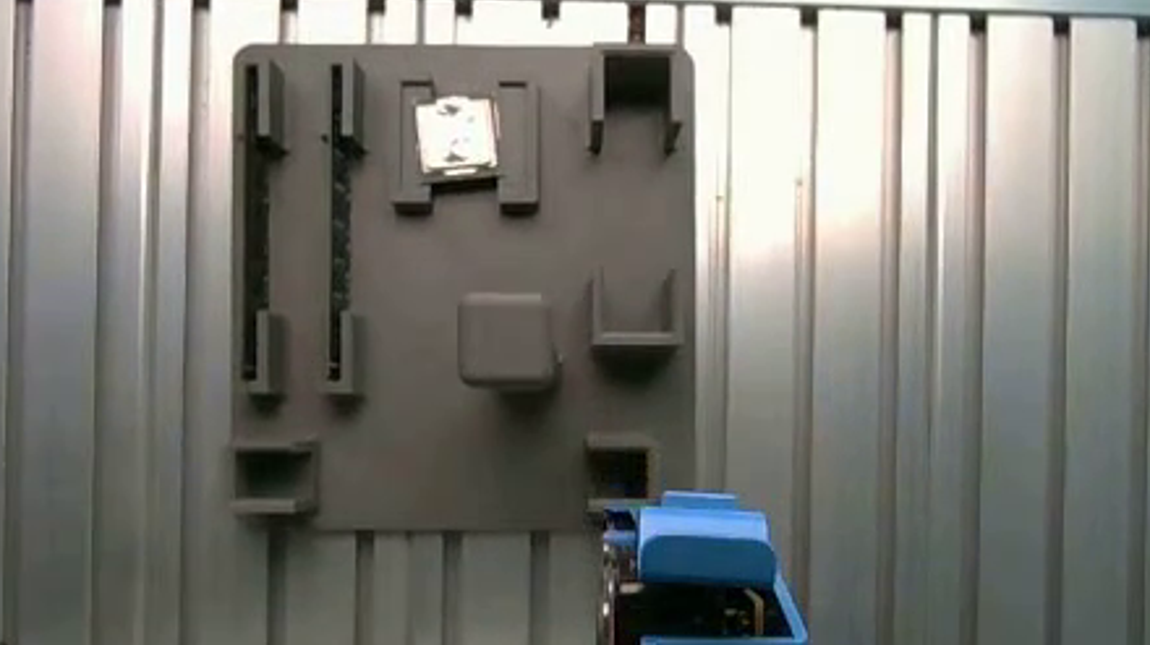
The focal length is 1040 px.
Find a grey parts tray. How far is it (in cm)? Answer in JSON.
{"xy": [463, 218], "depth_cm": 46.3}
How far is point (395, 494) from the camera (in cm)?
46.4
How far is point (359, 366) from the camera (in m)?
0.457
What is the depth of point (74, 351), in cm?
46.7
